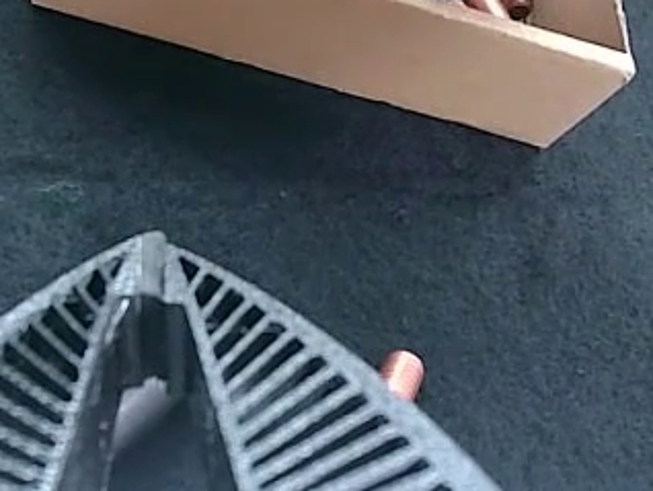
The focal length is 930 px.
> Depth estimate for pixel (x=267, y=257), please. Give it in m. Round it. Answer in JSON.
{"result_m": 0.21}
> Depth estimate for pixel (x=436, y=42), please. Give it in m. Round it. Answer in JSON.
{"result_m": 0.22}
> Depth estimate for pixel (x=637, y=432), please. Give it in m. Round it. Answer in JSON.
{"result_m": 0.25}
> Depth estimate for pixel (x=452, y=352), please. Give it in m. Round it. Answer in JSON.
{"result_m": 0.23}
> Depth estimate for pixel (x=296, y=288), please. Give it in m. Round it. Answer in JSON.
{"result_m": 0.22}
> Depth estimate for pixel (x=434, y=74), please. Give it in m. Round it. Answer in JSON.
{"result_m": 0.24}
